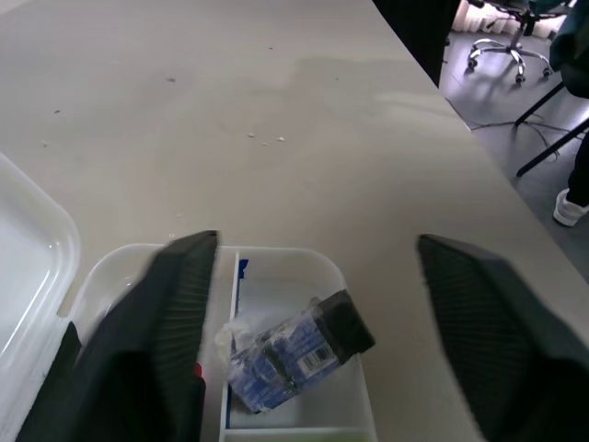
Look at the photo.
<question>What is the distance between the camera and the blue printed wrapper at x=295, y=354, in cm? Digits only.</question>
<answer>10.7</answer>
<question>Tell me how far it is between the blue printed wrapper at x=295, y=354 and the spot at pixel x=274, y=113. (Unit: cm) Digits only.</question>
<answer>18.1</answer>
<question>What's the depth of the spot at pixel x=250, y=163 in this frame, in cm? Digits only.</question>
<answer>20.3</answer>
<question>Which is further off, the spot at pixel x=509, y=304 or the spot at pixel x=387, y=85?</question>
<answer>spot at pixel x=387, y=85</answer>
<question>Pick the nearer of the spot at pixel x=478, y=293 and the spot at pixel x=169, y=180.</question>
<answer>spot at pixel x=478, y=293</answer>
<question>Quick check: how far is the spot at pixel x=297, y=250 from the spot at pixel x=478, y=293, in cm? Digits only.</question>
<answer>8.3</answer>
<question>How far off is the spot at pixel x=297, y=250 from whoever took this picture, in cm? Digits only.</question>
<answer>14.8</answer>
